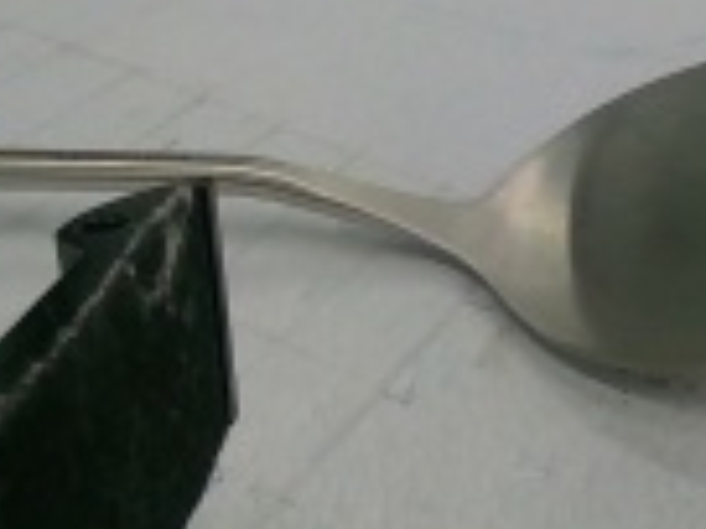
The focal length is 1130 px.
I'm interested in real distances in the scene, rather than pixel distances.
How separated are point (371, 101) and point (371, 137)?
1.4 cm

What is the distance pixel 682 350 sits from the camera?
165 millimetres

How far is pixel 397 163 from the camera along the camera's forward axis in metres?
0.22

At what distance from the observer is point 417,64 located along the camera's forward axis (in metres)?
0.24

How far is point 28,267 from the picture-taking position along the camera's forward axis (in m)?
0.20

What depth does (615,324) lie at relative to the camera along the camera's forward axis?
17.3cm

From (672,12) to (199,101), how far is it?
11.2 cm

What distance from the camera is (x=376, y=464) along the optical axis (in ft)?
0.53

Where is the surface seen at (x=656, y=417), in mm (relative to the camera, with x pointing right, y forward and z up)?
(45, 163, -23)

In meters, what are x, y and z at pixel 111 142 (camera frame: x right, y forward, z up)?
(-0.045, 0.227, 0.024)

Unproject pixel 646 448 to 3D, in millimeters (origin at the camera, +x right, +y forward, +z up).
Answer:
(43, 160, -27)

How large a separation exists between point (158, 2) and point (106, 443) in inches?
8.24

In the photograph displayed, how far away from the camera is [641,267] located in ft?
0.58

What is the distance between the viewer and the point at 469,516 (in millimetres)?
153

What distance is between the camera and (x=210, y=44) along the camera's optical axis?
0.26 metres
